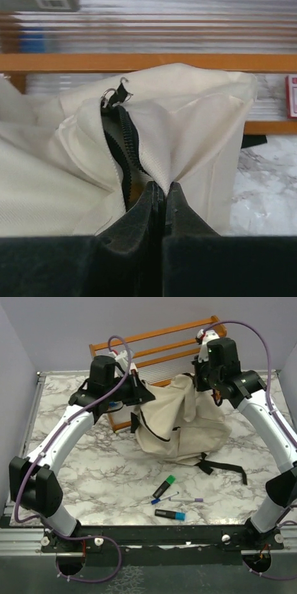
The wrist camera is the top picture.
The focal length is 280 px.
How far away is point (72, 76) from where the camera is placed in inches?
19.03

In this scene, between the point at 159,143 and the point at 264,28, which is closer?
the point at 159,143

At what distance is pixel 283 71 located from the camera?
11.35 inches

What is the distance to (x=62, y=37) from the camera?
1.595 feet

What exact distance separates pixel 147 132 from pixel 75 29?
1.350 ft

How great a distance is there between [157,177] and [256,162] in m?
0.34

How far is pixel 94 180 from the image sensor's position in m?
0.17

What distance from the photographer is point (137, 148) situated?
0.458ft

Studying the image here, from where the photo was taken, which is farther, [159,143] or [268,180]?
[268,180]

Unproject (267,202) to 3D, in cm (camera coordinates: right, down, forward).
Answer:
(18.9, 8.5, 41.9)

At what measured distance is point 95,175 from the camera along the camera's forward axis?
6.72 inches

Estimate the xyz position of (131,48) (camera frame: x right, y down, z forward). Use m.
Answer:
(-0.027, -0.170, 0.479)

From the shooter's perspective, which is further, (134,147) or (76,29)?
(76,29)

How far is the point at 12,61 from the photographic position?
320mm

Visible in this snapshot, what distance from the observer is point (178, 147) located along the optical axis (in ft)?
0.53

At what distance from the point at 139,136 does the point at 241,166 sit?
329 millimetres

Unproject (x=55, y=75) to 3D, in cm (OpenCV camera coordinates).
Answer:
(-15.6, -12.2, 48.6)

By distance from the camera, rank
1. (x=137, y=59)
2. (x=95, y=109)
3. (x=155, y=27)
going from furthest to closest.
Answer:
1. (x=155, y=27)
2. (x=137, y=59)
3. (x=95, y=109)

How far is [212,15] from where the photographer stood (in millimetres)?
430

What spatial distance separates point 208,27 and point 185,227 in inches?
17.28

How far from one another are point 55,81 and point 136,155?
39.4 centimetres

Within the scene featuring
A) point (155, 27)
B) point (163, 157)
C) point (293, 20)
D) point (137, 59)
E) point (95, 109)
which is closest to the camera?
point (163, 157)

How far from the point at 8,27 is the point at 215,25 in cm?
30.6
